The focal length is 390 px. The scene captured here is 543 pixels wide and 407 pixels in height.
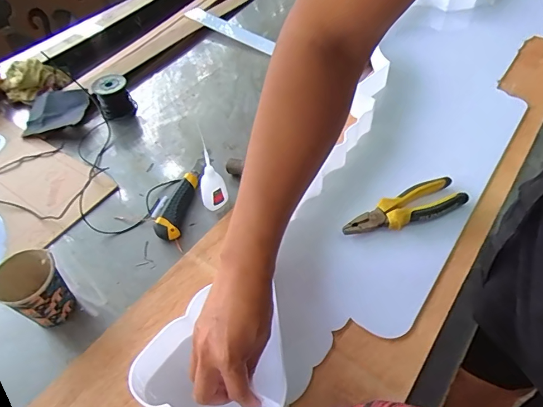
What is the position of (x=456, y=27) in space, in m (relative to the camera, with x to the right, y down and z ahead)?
(0.461, -0.439, 1.001)

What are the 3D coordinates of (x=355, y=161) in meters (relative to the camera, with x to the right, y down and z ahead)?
(0.145, -0.073, 0.686)

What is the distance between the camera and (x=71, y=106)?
82.1cm

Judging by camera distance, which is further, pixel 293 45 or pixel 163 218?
pixel 163 218

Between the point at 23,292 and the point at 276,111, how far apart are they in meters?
0.427

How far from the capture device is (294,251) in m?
0.576

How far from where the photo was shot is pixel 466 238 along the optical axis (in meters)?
0.567

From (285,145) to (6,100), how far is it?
85.2cm

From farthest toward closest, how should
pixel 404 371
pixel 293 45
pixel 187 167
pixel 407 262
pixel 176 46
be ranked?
pixel 176 46 → pixel 187 167 → pixel 407 262 → pixel 404 371 → pixel 293 45

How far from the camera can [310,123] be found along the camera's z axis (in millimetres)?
365

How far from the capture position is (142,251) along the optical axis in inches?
23.54

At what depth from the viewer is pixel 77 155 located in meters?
0.749

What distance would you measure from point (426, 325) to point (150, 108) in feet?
2.203

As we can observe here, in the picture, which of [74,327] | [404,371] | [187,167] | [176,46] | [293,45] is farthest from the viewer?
[176,46]

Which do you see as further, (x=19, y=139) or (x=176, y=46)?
(x=176, y=46)

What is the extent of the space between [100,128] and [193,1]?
21.98 inches

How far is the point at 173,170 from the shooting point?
0.708 meters

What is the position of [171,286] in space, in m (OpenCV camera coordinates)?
(-0.139, 0.115, 0.538)

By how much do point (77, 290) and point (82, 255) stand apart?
0.207 ft

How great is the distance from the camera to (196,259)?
0.566m

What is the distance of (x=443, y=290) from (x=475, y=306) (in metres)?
0.044

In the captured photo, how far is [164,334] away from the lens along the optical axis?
0.442 meters
